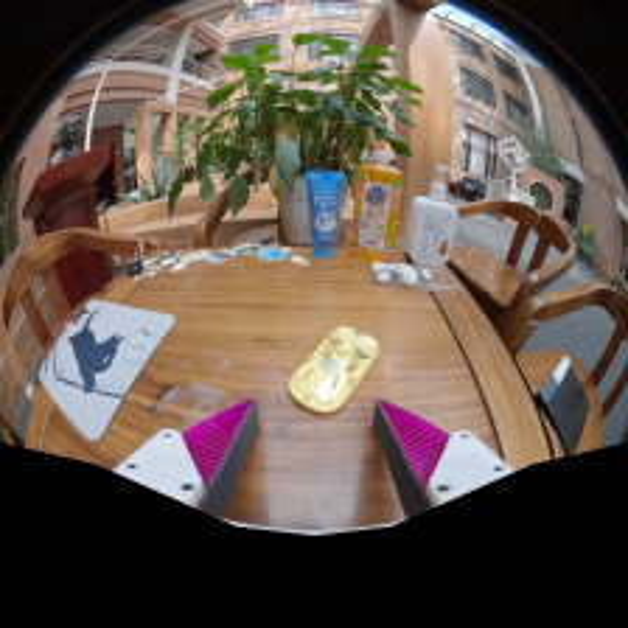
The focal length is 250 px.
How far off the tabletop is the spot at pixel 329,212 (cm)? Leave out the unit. 8.6
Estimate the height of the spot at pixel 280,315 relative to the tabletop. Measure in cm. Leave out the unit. 0.0
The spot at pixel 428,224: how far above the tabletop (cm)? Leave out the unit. 8.6
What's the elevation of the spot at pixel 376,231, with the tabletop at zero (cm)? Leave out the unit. 6.1
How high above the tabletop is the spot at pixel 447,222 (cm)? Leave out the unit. 9.8
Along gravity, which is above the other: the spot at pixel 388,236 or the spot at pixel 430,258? spot at pixel 388,236
